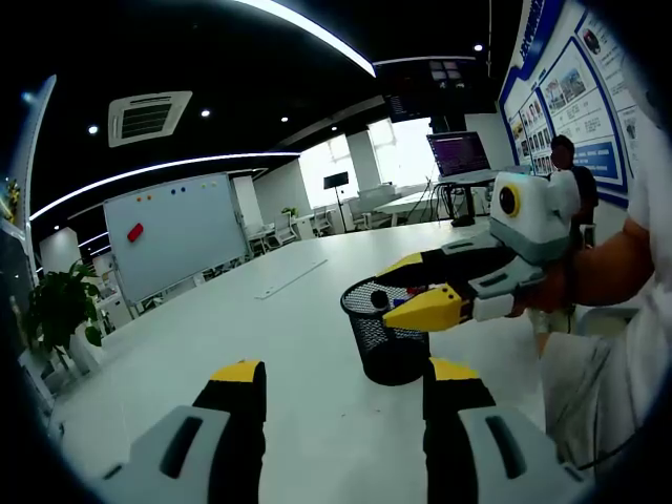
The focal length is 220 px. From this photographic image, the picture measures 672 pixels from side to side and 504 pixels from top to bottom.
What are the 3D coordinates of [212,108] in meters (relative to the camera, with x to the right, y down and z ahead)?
(-2.071, -2.321, 2.464)

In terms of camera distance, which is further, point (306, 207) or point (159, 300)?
point (306, 207)

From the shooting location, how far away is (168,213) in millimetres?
958

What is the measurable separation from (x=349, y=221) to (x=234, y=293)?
4.735m

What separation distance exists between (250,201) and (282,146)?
2176mm

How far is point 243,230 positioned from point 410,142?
14.643 feet

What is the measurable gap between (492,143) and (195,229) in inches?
195.37

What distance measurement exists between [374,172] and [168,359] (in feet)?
17.996

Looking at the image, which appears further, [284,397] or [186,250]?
[186,250]

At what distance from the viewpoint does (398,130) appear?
448.6 centimetres

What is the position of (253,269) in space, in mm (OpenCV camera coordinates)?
(-396, 59, 919)

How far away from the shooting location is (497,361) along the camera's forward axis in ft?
0.587

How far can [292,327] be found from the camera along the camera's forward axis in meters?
0.379

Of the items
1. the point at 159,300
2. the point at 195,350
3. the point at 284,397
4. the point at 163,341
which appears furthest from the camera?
the point at 159,300

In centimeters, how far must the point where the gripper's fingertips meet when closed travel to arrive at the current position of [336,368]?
15.7

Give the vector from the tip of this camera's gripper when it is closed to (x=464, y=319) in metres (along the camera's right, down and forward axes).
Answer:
(0.088, -0.005, 0.012)

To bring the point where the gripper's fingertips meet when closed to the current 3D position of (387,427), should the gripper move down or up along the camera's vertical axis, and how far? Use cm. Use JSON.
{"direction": "down", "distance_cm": 10.5}

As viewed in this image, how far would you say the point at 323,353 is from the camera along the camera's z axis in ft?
0.947

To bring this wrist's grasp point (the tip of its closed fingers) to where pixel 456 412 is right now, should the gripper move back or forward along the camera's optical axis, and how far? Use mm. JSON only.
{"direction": "back", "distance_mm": 72}

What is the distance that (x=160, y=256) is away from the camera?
0.917 m

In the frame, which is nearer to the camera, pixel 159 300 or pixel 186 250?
pixel 186 250

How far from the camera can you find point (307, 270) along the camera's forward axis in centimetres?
70.7

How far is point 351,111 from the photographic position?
4.108m

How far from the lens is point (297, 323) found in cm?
38.6

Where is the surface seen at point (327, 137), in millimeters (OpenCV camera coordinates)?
(-460, -3237, 5432)

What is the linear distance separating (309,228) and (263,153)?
86.30 inches

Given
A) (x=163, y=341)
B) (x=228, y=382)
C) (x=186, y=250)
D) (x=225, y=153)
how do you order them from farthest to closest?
1. (x=225, y=153)
2. (x=186, y=250)
3. (x=163, y=341)
4. (x=228, y=382)
